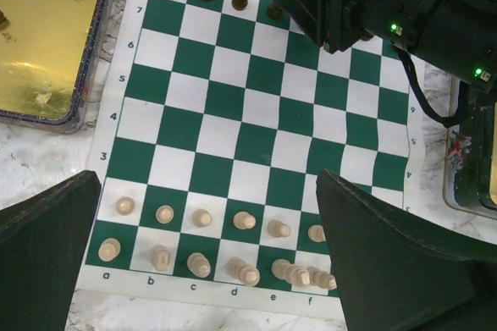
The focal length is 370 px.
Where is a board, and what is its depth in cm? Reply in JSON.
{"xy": [237, 110], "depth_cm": 35.9}
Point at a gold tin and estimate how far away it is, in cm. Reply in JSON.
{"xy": [8, 73], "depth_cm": 31.8}
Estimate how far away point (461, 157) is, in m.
0.38
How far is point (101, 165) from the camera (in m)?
0.32
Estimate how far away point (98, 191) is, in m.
0.15
